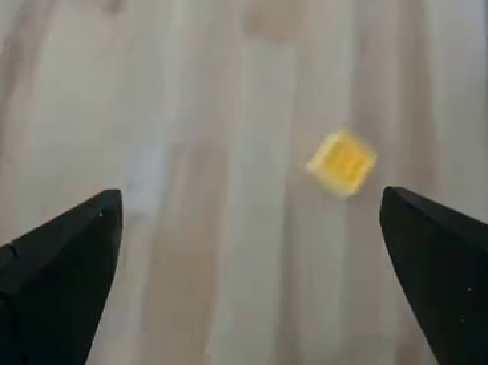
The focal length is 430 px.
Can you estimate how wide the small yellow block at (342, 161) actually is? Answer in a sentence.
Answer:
To fit around the small yellow block at (342, 161), the fingers should spread 37 mm.
